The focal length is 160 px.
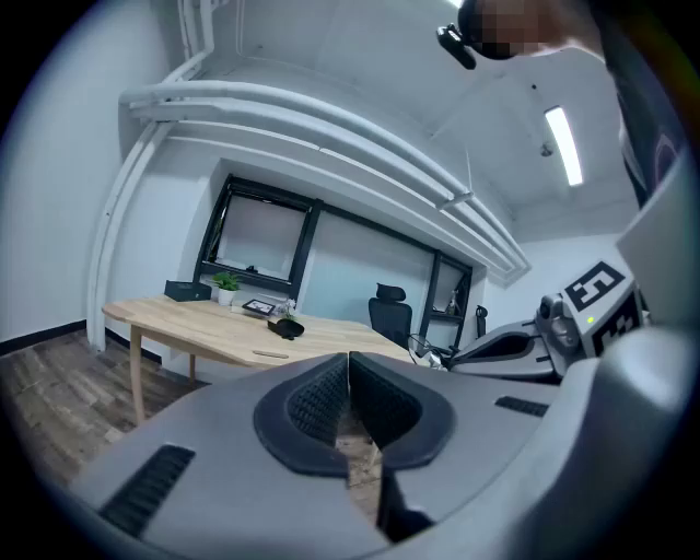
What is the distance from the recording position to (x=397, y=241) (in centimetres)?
195.5

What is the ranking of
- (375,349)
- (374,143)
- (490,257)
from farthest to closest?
(490,257) > (374,143) > (375,349)

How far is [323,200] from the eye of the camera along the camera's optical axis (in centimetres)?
152.4

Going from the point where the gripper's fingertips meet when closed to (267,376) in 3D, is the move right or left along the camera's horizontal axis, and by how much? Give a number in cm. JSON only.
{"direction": "left", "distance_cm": 5.1}

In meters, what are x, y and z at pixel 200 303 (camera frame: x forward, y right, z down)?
(0.721, -0.821, 0.146)

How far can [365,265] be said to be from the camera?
181.8 cm

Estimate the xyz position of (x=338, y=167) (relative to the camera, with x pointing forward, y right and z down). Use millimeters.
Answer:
(1264, -98, -938)

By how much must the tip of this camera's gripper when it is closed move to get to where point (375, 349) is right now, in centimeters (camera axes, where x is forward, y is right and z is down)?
(70.7, 12.6, 32.6)

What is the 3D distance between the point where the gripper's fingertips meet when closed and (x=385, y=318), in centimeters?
142.0

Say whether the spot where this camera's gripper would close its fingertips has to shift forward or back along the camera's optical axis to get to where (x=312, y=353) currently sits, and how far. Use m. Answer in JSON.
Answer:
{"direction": "forward", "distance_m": 0.490}

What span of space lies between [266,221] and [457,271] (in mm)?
2951

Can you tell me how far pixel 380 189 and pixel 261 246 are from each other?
1.254 m

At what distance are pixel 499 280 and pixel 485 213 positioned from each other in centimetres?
190.0

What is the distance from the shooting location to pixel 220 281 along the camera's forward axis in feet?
2.711

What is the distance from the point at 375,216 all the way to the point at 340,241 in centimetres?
44.6

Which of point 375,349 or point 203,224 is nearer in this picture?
point 375,349

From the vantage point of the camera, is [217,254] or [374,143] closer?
[374,143]

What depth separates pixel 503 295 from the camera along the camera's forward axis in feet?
8.395

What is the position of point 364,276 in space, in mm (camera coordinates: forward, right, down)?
(1822, 164, -10)

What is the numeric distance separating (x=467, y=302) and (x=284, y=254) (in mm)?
2886

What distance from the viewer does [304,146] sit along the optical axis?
1.065 m

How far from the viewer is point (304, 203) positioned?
4.850 ft

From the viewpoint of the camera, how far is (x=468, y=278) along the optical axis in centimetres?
250.9

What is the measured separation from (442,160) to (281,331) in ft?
7.990

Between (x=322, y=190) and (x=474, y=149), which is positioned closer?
(x=322, y=190)

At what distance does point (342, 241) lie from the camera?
67.20 inches

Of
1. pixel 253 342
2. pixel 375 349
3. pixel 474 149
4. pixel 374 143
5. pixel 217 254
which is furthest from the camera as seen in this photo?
pixel 474 149
